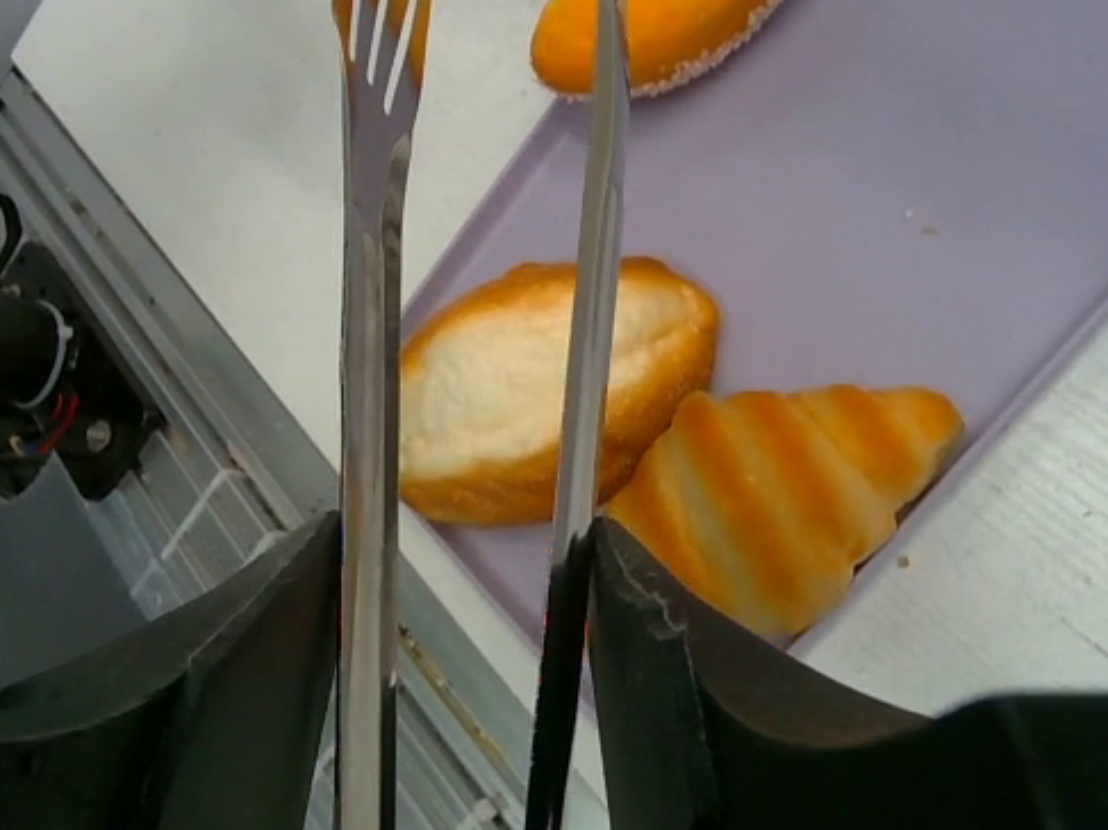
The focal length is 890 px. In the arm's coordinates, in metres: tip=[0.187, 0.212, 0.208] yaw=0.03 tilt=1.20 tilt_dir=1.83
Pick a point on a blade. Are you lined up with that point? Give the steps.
Blade: at (585, 408)
Where the gripper would land if lowered vertically: (465, 532)
Error right in the picture: about 0.021 m
Error up in the picture: about 0.019 m
Picture right, in the arm's axes = (cos(yaw), sin(yaw)) = (cos(0.03), sin(0.03)) = (1.000, 0.030)
Picture up, in the arm's axes = (-sin(yaw), cos(yaw)) = (-0.030, 1.000)
Move = error right * picture right + error up * picture up = 0.021 * (1.000, 0.030) + 0.019 * (-0.030, 1.000) = (0.020, 0.020) m
Goal = tip + move = (0.187, 0.212) + (0.020, 0.020) = (0.207, 0.232) m
Distance to move = sqrt(0.020^2 + 0.020^2) = 0.028 m
Lined up (within 0.02 m)? 0.028 >= 0.02, so no
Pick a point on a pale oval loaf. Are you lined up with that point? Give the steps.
Pale oval loaf: at (485, 364)
Where the gripper would land if lowered vertically: (465, 532)
Error right in the picture: about -0.075 m, after correcting for the viewing angle (in raw pixels, the point is right of the landing spot)
Error up in the picture: about 0.079 m
Picture right, in the arm's axes = (cos(yaw), sin(yaw)) = (cos(0.03), sin(0.03)) = (1.000, 0.030)
Picture up, in the arm's axes = (-sin(yaw), cos(yaw)) = (-0.030, 1.000)
Move = error right * picture right + error up * picture up = -0.075 * (1.000, 0.030) + 0.079 * (-0.030, 1.000) = (-0.077, 0.077) m
Goal = tip + move = (0.187, 0.212) + (-0.077, 0.077) = (0.110, 0.289) m
Distance to move = sqrt((-0.077)^2 + 0.077^2) = 0.109 m
Lined up (within 0.02 m)? 0.109 >= 0.02, so no
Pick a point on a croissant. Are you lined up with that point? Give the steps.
Croissant: at (767, 490)
Where the gripper would land if lowered vertically: (465, 532)
Error right in the picture: about 0.015 m
Error up in the picture: about 0.030 m
Picture right, in the arm's axes = (cos(yaw), sin(yaw)) = (cos(0.03), sin(0.03)) = (1.000, 0.030)
Picture up, in the arm's axes = (-sin(yaw), cos(yaw)) = (-0.030, 1.000)
Move = error right * picture right + error up * picture up = 0.015 * (1.000, 0.030) + 0.030 * (-0.030, 1.000) = (0.014, 0.030) m
Goal = tip + move = (0.187, 0.212) + (0.014, 0.030) = (0.201, 0.242) m
Distance to move = sqrt(0.014^2 + 0.030^2) = 0.033 m
Lined up (within 0.02 m)? 0.033 >= 0.02, so no
